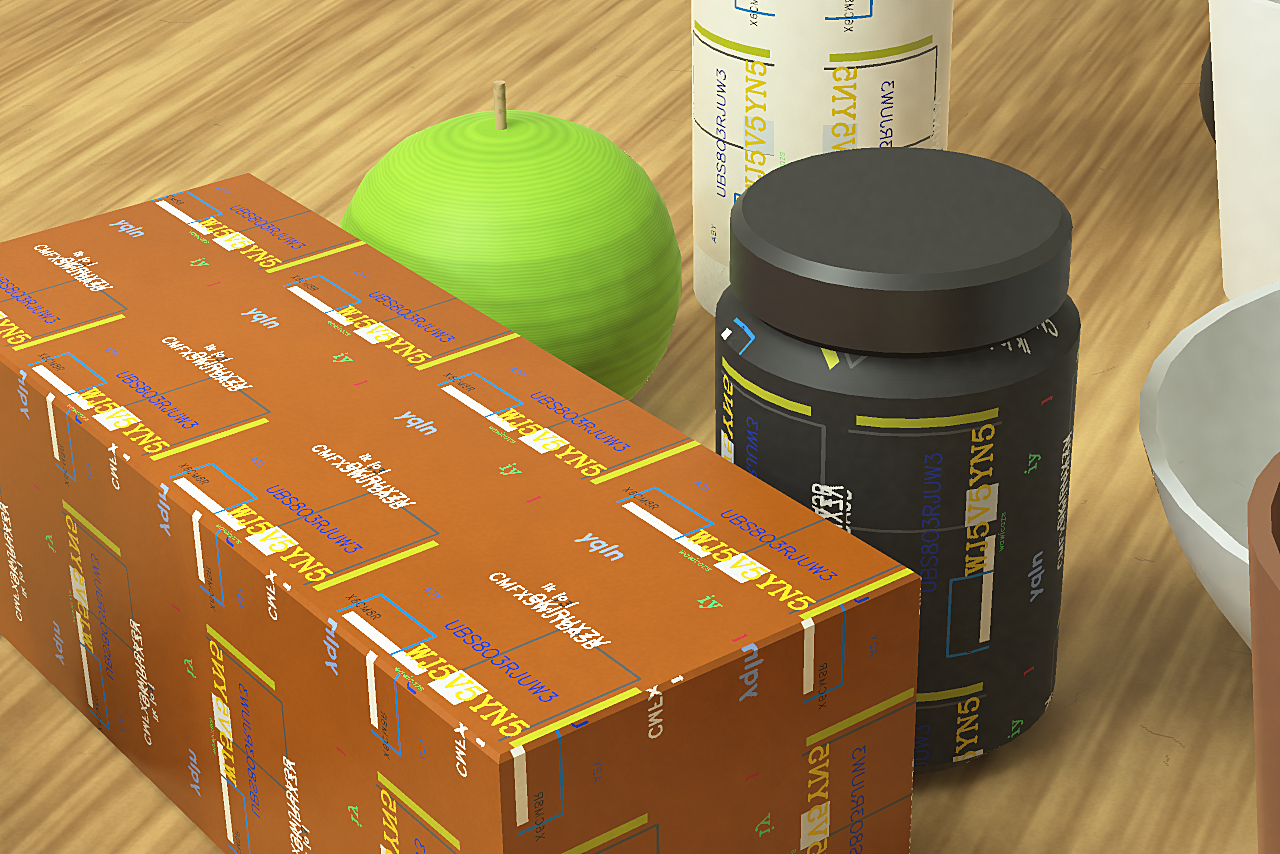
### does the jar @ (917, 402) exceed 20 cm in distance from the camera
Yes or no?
Yes.

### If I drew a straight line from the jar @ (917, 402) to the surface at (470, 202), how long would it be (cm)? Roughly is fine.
roughly 14 cm

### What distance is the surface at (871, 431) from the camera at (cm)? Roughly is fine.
Estimated at 43 cm.

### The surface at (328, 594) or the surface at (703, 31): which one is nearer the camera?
The surface at (328, 594) is closer.

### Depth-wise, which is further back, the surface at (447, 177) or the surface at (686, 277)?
the surface at (686, 277)

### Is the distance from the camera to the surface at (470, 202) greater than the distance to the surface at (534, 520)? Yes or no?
Yes.

